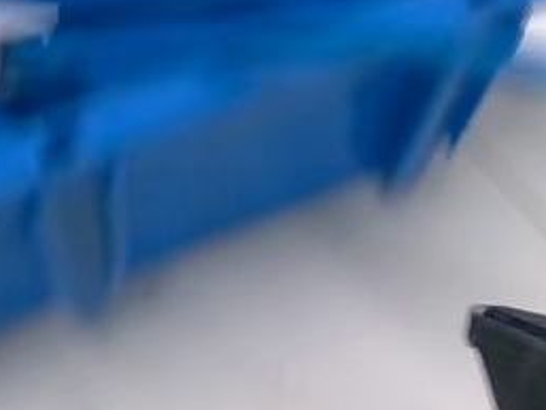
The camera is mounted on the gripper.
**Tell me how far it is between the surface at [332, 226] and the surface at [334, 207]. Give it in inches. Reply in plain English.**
Between the surface at [332, 226] and the surface at [334, 207], the distance is 0.2 inches.

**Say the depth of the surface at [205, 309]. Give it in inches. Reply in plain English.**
Along the camera's viewing axis, the surface at [205, 309] is 7.8 inches out.

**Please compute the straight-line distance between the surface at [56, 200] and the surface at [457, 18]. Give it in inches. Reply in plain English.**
A string stretched from the surface at [56, 200] to the surface at [457, 18] would measure 3.0 inches.

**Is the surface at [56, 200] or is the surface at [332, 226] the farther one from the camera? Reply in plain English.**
Of the surface at [56, 200] and the surface at [332, 226], the camera is farther from the surface at [332, 226].

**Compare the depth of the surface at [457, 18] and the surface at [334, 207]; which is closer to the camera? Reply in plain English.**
Of the two, the surface at [457, 18] and the surface at [334, 207], the one nearest the camera is the surface at [457, 18].

